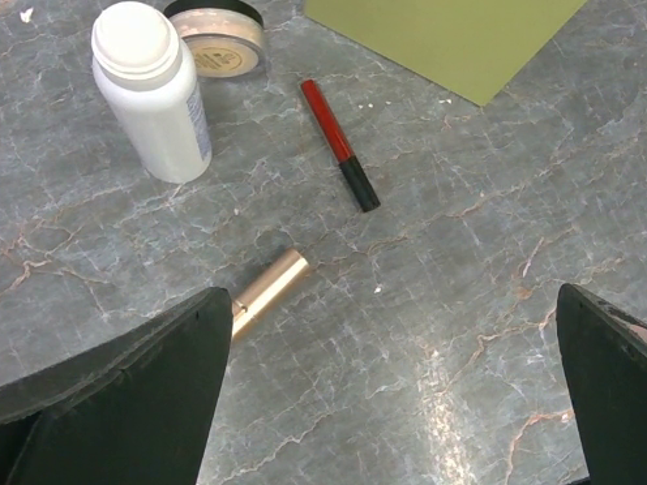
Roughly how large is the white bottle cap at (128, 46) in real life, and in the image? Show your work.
Real size ≈ 3.2 cm
Edge pixels: (105, 70), (162, 14)
Apparent size = √((162 − 105)² + (70 − 14)²) = 80 px
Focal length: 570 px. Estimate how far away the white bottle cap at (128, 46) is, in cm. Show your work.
Depth = focal length × real size ÷ apparent size = 570 × 3.2 ÷ 80 = 22.8 cm
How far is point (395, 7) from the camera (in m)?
0.361
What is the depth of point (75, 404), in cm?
7.6
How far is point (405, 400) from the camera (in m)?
0.373
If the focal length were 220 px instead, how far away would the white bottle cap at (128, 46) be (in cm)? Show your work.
Depth = focal length × real size ÷ apparent size = 220 × 3.2 ÷ 80 = 8.8 cm
